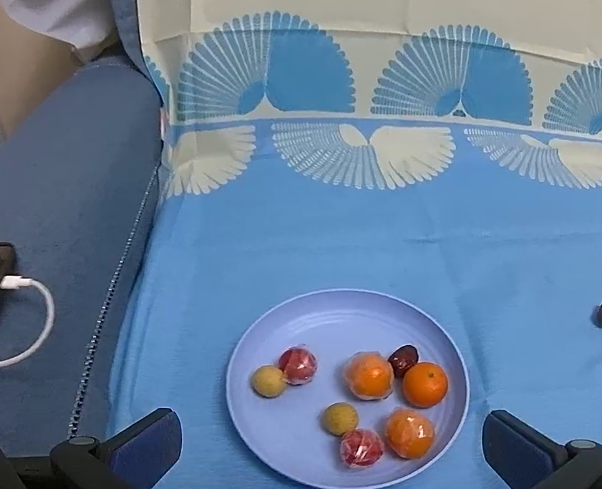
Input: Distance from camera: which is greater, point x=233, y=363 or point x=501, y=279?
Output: Of point x=233, y=363 and point x=501, y=279, the one sitting further away is point x=501, y=279.
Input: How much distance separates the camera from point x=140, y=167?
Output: From where the picture was taken, point x=140, y=167 is about 56.4 centimeters away.
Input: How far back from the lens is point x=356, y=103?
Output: Measured from the camera, point x=356, y=103 is 69.2 centimeters away.
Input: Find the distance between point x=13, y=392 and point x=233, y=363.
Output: A straight line from point x=13, y=392 to point x=233, y=363 would be 18.3 centimeters long.
